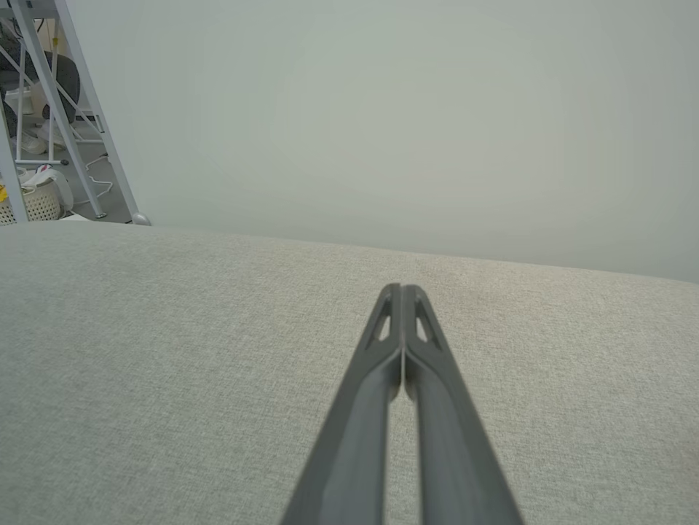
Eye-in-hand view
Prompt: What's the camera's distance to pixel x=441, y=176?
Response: The camera is 20.6 in from pixel x=441, y=176.

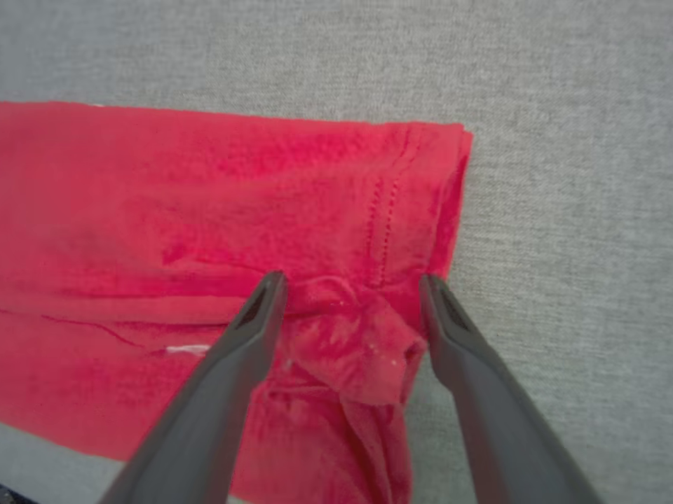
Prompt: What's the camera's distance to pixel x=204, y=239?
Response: The camera is 4.8 in from pixel x=204, y=239.

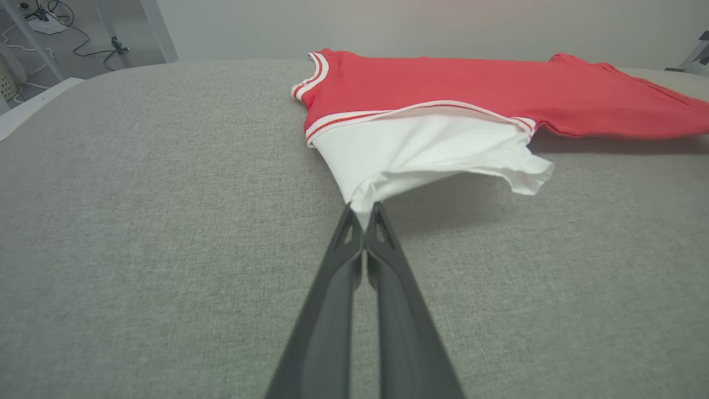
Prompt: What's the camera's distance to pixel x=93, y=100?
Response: The camera is 9.7 in from pixel x=93, y=100.

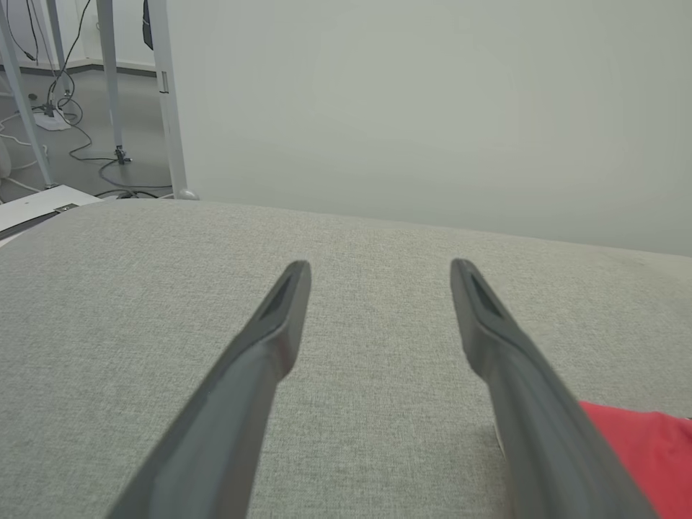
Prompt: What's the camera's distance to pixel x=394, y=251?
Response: The camera is 13.9 in from pixel x=394, y=251.

